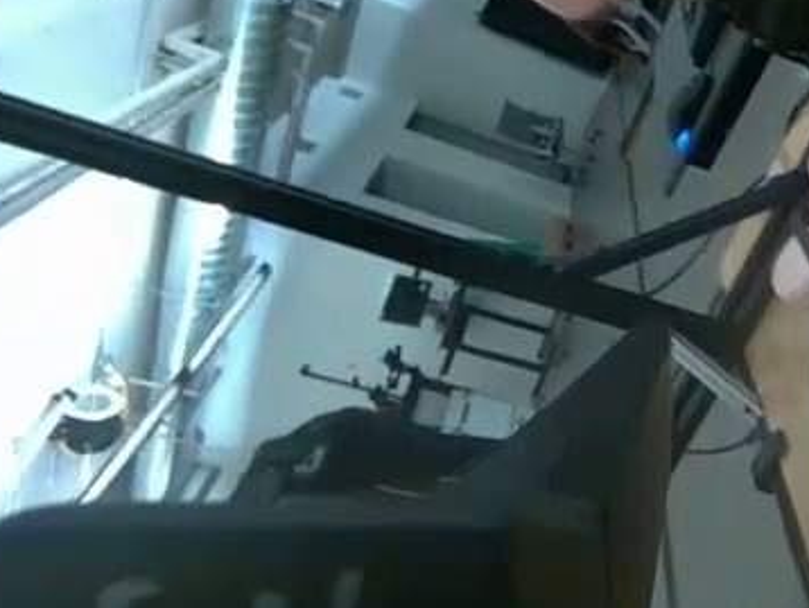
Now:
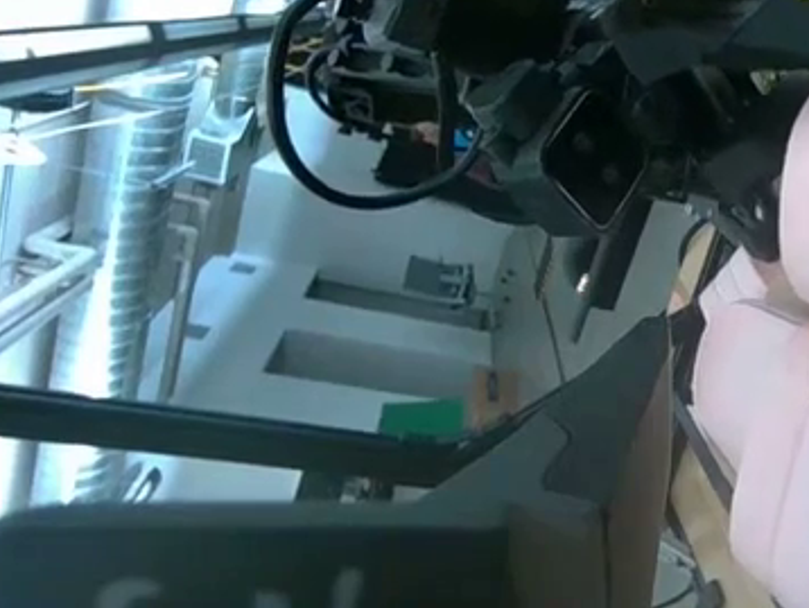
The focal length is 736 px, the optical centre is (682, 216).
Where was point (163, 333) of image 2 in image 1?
[278, 142]
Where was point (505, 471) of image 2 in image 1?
on the gripper
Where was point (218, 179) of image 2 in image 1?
[334, 2]
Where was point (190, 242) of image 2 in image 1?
[306, 60]
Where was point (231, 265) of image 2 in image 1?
[340, 88]
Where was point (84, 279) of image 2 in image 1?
[213, 81]
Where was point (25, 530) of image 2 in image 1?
on the gripper
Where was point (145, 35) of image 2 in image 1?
out of view
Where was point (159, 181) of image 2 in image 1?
out of view
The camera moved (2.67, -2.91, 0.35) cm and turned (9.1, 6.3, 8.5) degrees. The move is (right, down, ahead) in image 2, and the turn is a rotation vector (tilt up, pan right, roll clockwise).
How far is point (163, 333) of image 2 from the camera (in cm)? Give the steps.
Same point in image 1: (278, 142)
Lens distortion: small
With the camera's turn undone = (278, 142) rotated by (-9.1, -6.3, -8.5) degrees = (166, 329)
Disparity in y = 329 − 333 = -4 px, too small to triangulate
Depth by eye ≈ 492.4 cm
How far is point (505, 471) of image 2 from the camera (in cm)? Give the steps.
Same point in image 1: it moves with the camera, so can't triangulate
Depth by eye ≈ 6.2 cm
